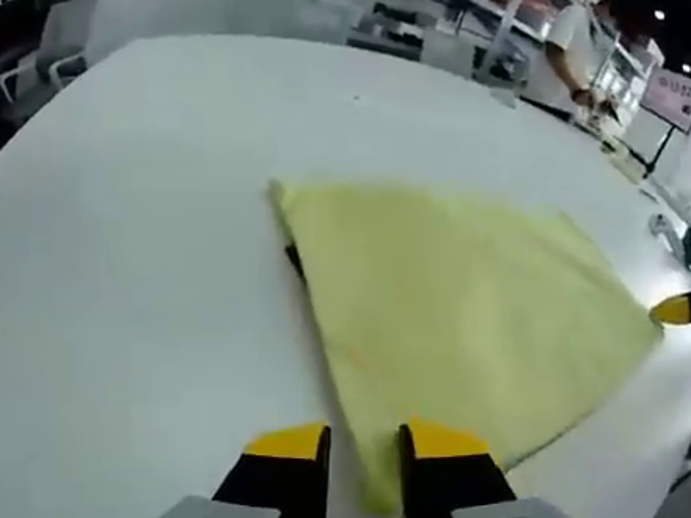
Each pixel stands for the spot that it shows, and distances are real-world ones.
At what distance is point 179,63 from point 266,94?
24.9 cm

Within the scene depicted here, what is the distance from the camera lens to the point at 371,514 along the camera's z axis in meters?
0.104

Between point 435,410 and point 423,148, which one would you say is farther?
point 423,148

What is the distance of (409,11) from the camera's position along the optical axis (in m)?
2.246

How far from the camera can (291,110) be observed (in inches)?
14.43

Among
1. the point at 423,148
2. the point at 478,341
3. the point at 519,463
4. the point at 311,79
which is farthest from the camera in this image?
the point at 311,79

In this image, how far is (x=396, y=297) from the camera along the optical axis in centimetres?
19.1

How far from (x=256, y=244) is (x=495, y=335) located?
0.158 m

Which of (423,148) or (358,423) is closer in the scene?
(358,423)

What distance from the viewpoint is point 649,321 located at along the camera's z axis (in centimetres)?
25.7

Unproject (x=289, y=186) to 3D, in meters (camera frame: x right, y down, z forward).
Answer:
(-0.042, -0.055, 0.246)

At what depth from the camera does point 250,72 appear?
46.8cm

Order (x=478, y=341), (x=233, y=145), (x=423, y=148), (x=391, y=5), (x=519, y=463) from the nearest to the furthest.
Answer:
(x=519, y=463)
(x=478, y=341)
(x=233, y=145)
(x=423, y=148)
(x=391, y=5)

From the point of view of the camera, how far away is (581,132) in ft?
4.379

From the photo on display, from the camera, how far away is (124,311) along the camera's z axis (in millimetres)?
142

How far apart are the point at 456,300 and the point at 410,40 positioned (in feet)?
8.053

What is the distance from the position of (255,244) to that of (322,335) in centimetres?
7.4

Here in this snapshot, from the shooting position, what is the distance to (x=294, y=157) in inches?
11.14

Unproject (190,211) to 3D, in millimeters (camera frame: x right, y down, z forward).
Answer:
(-104, -33, 205)

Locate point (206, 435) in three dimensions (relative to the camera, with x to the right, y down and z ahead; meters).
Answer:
(-0.058, 0.071, 0.114)

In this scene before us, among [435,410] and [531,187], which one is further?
[531,187]

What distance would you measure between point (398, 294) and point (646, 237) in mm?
649

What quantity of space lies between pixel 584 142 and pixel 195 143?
1.440 m
